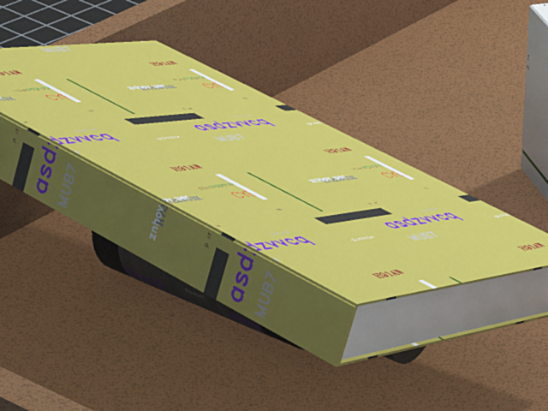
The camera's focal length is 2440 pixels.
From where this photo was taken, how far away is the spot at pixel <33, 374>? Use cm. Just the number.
97.0
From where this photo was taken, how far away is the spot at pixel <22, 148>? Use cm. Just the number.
91.3
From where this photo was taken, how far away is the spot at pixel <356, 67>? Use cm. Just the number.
122.7
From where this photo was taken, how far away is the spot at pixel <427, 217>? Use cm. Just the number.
94.1
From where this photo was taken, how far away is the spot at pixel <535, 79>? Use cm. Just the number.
109.4
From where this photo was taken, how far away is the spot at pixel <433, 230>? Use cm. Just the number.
92.8
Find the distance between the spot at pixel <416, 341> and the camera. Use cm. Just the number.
87.5
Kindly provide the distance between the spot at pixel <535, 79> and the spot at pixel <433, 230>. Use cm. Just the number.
18.8
